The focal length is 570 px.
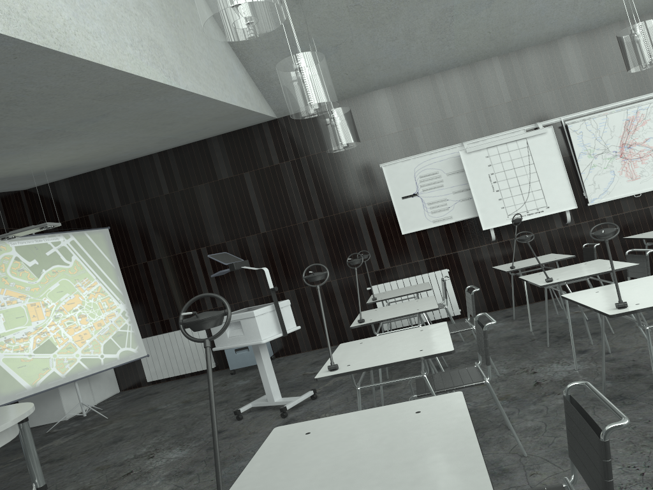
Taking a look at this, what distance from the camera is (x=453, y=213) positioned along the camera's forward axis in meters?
7.51

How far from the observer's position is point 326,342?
7865mm

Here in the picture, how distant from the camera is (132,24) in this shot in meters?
3.70

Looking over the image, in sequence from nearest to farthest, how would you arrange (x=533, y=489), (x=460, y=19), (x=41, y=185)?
(x=533, y=489)
(x=460, y=19)
(x=41, y=185)

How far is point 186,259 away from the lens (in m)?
8.13

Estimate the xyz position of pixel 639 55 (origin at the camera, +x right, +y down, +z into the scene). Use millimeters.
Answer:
(2863, -1731, 5177)

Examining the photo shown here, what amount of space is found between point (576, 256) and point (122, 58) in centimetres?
609

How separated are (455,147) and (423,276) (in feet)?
5.81

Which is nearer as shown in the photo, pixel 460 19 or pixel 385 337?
pixel 385 337

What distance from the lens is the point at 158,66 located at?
392 centimetres

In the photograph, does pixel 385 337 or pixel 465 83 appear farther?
pixel 465 83

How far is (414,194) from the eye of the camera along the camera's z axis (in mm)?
7590

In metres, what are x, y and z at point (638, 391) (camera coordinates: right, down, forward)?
(1.88, 0.88, 3.40)

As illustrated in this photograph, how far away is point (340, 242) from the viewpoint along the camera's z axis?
7783 mm

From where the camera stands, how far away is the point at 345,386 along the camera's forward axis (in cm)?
534

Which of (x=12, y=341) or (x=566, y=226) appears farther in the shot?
(x=566, y=226)

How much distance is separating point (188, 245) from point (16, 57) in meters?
5.62

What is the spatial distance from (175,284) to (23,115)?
4.66m

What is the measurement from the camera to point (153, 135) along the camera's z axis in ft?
20.8

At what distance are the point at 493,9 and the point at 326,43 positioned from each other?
1993 mm

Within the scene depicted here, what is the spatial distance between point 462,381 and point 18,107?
3.11 m

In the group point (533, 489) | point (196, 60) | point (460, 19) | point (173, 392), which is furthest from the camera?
point (173, 392)

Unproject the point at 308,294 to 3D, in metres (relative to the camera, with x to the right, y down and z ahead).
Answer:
(-0.24, 0.69, 7.87)
